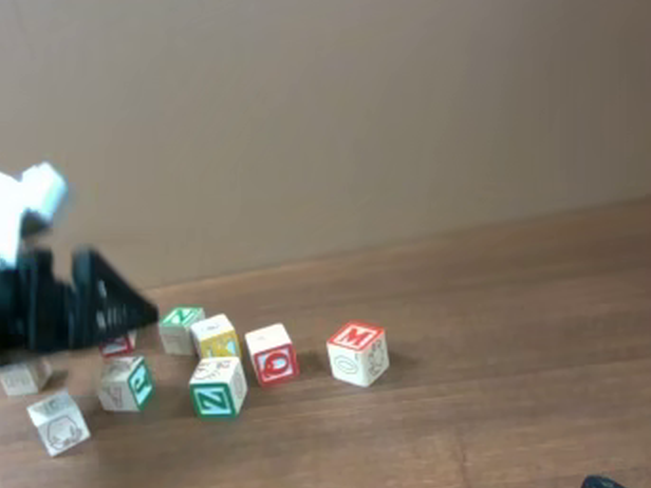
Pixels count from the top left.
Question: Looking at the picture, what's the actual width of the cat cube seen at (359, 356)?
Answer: The physical width of the cat cube seen at (359, 356) comes out to 4.1cm.

